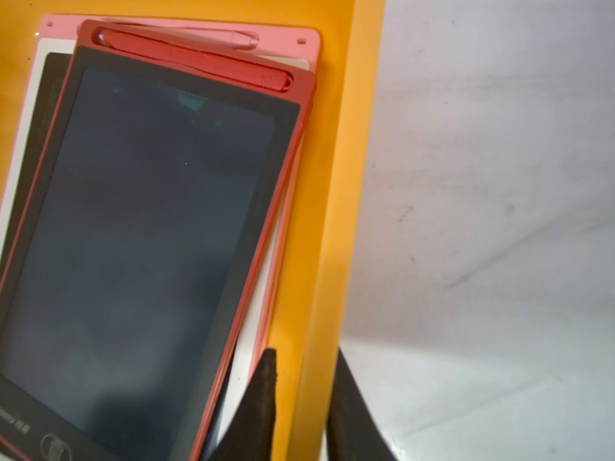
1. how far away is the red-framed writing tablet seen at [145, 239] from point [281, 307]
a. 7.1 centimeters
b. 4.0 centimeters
a.
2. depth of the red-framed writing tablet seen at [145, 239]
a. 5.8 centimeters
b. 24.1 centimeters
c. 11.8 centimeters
c.
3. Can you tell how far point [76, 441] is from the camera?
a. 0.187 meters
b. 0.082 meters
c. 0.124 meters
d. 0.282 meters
c.
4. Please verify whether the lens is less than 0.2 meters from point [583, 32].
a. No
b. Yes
b.
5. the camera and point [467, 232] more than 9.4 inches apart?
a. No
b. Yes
a.
